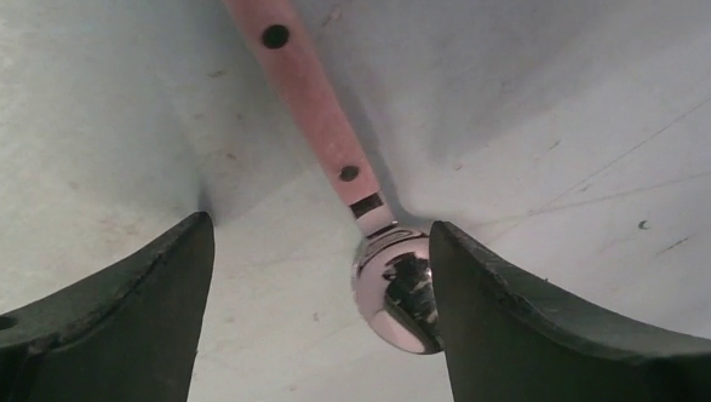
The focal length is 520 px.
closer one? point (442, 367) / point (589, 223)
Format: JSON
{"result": "point (589, 223)"}

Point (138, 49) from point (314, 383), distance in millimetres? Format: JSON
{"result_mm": 196}

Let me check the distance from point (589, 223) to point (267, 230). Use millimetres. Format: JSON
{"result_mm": 146}

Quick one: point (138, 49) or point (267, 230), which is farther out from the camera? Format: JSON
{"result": "point (267, 230)"}

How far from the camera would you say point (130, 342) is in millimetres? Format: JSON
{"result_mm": 88}

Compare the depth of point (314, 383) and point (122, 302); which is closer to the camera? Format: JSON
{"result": "point (122, 302)"}

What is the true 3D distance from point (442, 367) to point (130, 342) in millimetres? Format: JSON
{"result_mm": 240}

